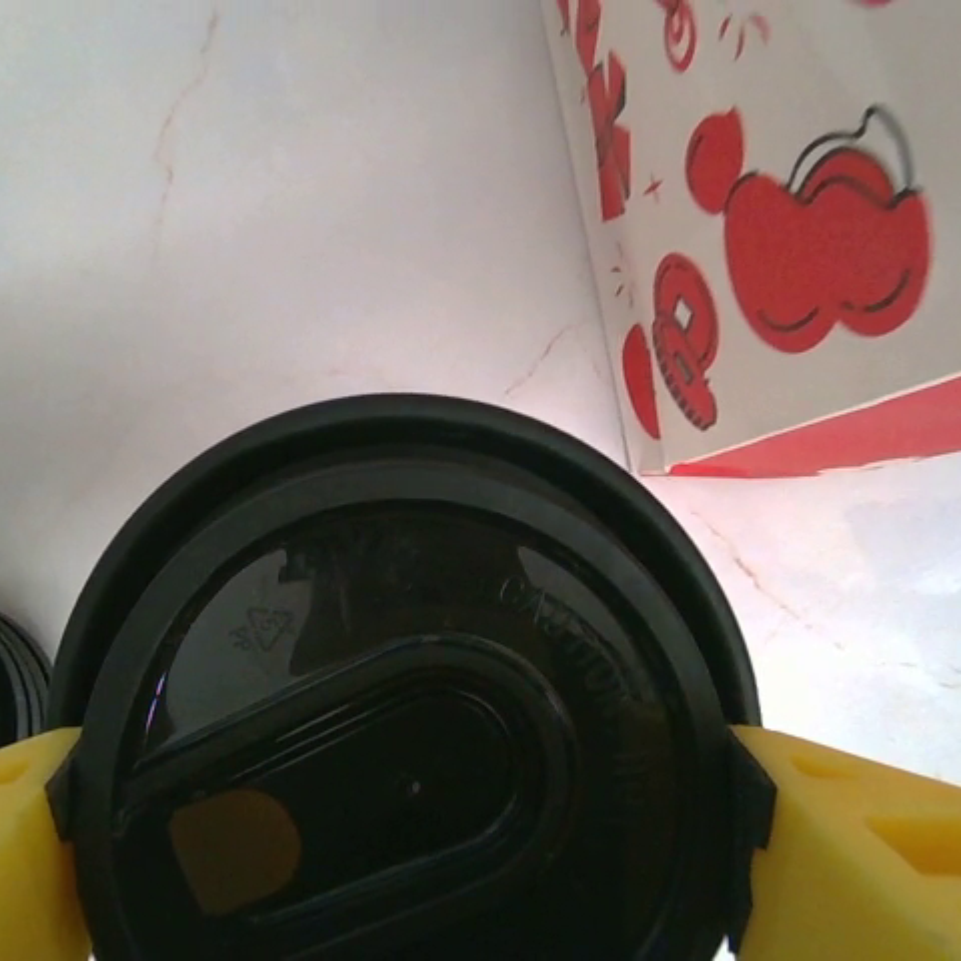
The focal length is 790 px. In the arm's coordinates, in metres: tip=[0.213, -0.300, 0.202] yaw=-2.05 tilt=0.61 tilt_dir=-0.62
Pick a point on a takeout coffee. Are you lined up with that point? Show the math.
Takeout coffee: pixel (407, 683)
Going straight down, the gripper lands at: (410, 772)
Gap right in the image ≈ -0.001 m
Gap up in the image ≈ 0.011 m
Image right, in the arm's axes = (cos(yaw), sin(yaw)) = (cos(-2.05), sin(-2.05)) = (-0.461, -0.887)
Image up, in the arm's axes = (-sin(yaw), cos(yaw)) = (0.887, -0.461)
Move = gap right * image right + gap up * image up = -0.001 * (-0.461, -0.887) + 0.011 * (0.887, -0.461) = (0.010, -0.004) m
Target = tip + move = (0.213, -0.300) + (0.010, -0.004) = (0.223, -0.304) m
Length of the move = sqrt(0.010^2 + (-0.004)^2) = 0.011 m
Lined up (within 0.02 m)? 0.011 < 0.02, so yes
